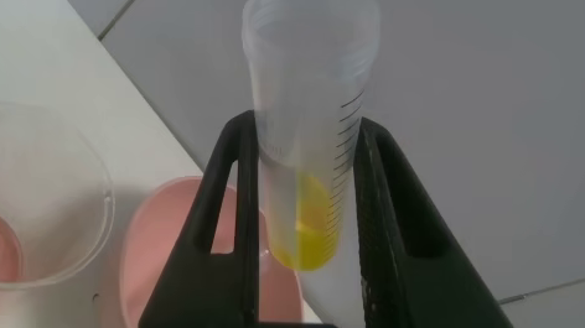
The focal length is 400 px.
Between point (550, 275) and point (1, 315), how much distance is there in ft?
1.273

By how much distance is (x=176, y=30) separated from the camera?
333 millimetres

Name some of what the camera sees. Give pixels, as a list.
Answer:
- tube [310, 56]

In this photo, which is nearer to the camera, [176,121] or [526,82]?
[526,82]

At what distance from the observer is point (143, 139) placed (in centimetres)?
35.1

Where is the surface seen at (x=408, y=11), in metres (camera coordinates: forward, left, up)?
(0.280, -0.080, 0.106)

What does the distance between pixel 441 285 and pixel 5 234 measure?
245mm

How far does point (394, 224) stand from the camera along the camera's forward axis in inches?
3.43

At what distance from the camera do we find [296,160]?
11.6 centimetres

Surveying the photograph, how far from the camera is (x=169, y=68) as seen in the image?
0.352 meters

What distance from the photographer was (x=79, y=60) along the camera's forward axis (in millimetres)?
333

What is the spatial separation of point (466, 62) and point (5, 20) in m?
0.346

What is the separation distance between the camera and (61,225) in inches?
10.07

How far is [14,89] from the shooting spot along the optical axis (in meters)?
0.275

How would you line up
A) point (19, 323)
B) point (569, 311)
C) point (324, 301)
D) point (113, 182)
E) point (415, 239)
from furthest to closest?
point (324, 301), point (569, 311), point (113, 182), point (19, 323), point (415, 239)

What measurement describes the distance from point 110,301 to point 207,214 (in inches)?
6.01

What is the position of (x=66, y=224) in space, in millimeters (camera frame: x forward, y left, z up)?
(259, 150, -40)

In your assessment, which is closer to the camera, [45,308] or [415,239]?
[415,239]
